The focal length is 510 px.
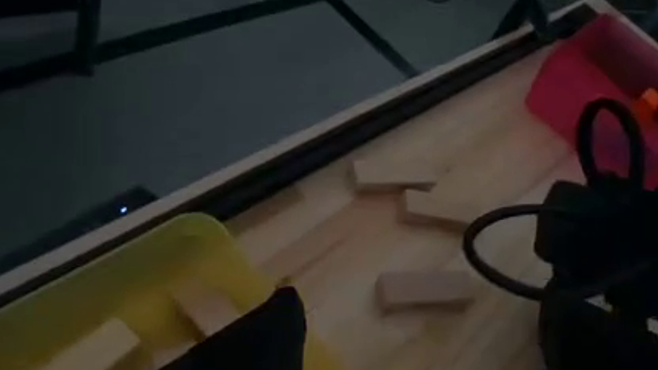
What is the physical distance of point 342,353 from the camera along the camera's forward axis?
1.151 ft

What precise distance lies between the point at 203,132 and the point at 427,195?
1197 mm

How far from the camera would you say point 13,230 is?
1.231m

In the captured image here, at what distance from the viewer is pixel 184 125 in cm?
153.9

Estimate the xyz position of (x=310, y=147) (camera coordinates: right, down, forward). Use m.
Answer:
(-0.014, -0.031, 0.446)

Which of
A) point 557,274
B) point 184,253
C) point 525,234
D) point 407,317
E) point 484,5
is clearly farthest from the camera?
point 484,5

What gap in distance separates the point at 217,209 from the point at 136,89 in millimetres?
1319

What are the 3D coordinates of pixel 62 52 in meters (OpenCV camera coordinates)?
(-0.762, -0.376, 1.591)

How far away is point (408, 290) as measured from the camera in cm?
38.0

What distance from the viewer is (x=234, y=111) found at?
1624mm

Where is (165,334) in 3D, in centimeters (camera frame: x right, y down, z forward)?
(-10.4, 9.6, 33.1)

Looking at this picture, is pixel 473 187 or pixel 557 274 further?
pixel 473 187

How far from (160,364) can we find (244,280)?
0.071 metres

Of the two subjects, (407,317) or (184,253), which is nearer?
(184,253)

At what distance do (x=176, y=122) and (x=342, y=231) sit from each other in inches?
48.48

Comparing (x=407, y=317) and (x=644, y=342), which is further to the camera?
(x=407, y=317)

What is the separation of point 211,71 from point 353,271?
143.0 cm

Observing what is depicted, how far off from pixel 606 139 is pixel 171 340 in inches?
18.62

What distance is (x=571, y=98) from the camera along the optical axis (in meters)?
0.540

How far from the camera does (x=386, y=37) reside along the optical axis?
2070 millimetres

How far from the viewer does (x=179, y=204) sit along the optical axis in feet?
1.233

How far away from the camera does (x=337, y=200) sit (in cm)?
43.2

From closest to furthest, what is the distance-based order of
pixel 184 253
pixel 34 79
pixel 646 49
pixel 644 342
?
1. pixel 644 342
2. pixel 184 253
3. pixel 646 49
4. pixel 34 79
